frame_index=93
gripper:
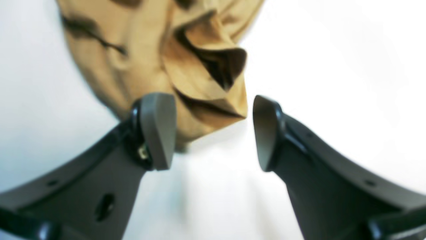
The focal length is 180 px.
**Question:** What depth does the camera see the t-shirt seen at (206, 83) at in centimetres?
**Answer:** 16.9 cm.

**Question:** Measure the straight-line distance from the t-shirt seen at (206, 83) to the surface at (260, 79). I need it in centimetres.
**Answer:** roughly 5.5 cm

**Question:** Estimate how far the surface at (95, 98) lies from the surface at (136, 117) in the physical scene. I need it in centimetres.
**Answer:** Best guess: 12.4 cm.

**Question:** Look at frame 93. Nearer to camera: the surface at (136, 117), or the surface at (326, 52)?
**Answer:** Looks like the surface at (136, 117).

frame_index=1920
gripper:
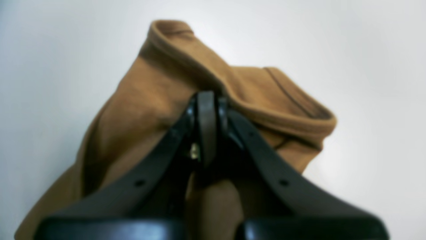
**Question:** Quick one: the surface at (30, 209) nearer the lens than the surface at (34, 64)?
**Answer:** yep

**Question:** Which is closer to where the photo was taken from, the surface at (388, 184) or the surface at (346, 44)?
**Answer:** the surface at (388, 184)

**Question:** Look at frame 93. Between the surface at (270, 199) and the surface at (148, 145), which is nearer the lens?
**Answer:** I'd say the surface at (148, 145).

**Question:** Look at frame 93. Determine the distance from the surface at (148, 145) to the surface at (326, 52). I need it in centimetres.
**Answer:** I'd say 20.0 cm.

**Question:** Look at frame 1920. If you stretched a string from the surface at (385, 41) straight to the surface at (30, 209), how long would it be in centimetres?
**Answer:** It comes to 32.9 cm.

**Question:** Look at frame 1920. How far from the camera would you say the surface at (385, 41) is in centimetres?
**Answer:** 15.6 cm or so.

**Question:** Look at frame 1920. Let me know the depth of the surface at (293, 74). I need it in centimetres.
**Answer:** It's 15.5 cm away.

